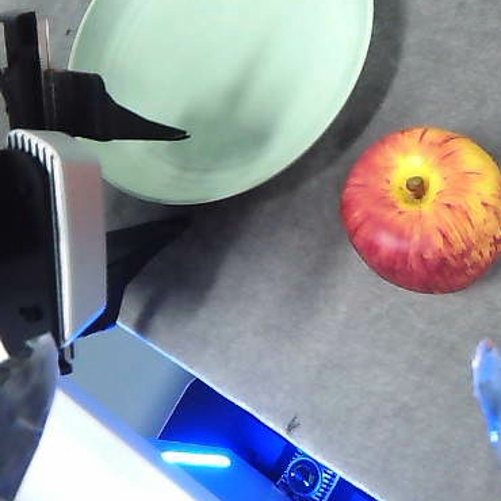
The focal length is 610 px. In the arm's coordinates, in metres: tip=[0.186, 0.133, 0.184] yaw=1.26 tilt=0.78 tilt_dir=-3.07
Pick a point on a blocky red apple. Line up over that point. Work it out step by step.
Blocky red apple: pixel (425, 207)
Going straight down, the gripper lands at: (394, 414)
Offset right in the picture ≈ 0.028 m
Offset up in the picture ≈ 0.077 m
Picture right, in the arm's axes = (cos(yaw), sin(yaw)) = (cos(1.26), sin(1.26)) = (0.306, 0.952)
Picture up, in the arm's axes = (-sin(yaw), cos(yaw)) = (-0.952, 0.306)
Move = offset right * picture right + offset up * picture up = 0.028 * (0.306, 0.952) + 0.077 * (-0.952, 0.306) = (-0.065, 0.050) m
Target = tip + move = (0.186, 0.133) + (-0.065, 0.050) = (0.121, 0.183) m
Distance to move = sqrt((-0.065)^2 + 0.050^2) = 0.082 m
Lined up before moving (within 0.02 m)? 0.082 >= 0.02, so no
